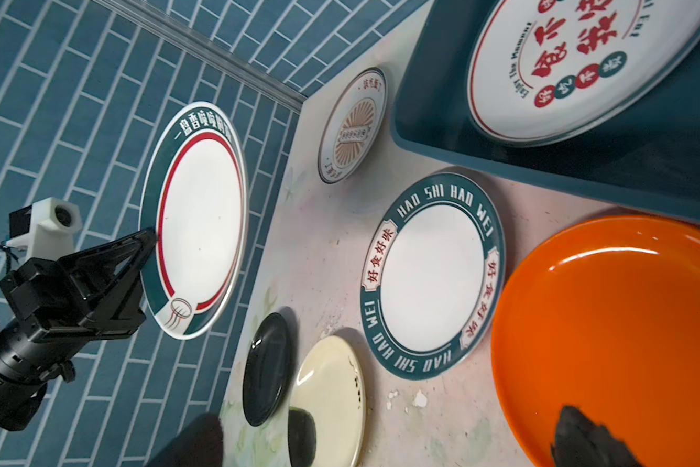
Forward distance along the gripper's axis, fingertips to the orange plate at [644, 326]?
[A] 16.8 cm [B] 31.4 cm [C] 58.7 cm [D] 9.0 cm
D
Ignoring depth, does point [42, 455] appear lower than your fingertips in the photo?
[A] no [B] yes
B
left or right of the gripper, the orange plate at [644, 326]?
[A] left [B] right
B
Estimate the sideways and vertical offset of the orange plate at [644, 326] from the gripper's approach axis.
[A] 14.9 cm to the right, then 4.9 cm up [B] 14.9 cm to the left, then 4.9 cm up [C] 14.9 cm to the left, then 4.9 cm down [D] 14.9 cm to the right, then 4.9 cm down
D
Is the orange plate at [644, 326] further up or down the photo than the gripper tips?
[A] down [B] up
B
